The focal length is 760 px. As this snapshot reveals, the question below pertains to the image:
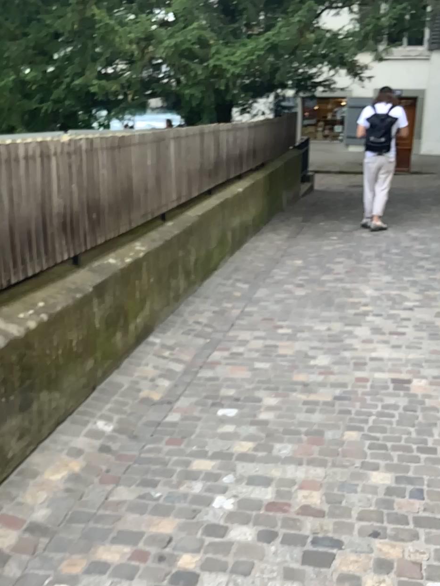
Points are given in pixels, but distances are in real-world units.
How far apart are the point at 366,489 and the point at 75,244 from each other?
2029 mm

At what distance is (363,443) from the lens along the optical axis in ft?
10.9

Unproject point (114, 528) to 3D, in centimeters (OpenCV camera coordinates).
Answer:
(-37, 84, 264)

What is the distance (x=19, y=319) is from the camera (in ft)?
10.2

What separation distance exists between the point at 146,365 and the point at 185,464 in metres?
1.37

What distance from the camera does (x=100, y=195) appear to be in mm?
4417

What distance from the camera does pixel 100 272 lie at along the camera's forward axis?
4.14 meters

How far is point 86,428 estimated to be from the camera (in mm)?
3516

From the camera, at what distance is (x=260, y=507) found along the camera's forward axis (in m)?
2.78

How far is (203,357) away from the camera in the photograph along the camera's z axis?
4577mm

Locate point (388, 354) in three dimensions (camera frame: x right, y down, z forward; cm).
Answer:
(102, 38, 460)

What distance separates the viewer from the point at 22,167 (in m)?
3.31

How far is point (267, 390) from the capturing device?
13.2 ft

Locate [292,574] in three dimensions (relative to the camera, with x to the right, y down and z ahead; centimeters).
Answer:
(23, 89, 235)
